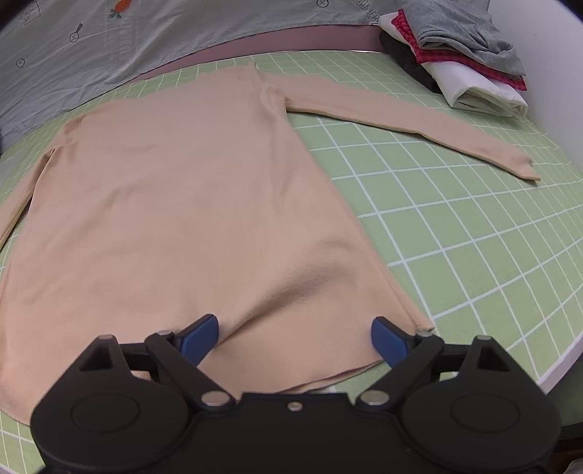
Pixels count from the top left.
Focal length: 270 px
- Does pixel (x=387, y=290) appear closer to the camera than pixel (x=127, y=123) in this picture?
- yes
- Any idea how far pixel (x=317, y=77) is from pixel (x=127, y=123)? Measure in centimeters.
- It's about 30.6 centimetres.
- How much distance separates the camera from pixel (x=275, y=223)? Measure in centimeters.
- Close to 19.5 centimetres.
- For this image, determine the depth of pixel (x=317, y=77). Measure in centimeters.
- 37.8 centimetres, roughly.
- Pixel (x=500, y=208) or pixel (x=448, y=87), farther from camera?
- Pixel (x=448, y=87) is the more distant one.
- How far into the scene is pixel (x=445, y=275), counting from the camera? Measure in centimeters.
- Close to 17.7 centimetres.
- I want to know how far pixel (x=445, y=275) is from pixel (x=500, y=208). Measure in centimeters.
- Approximately 12.6 centimetres.
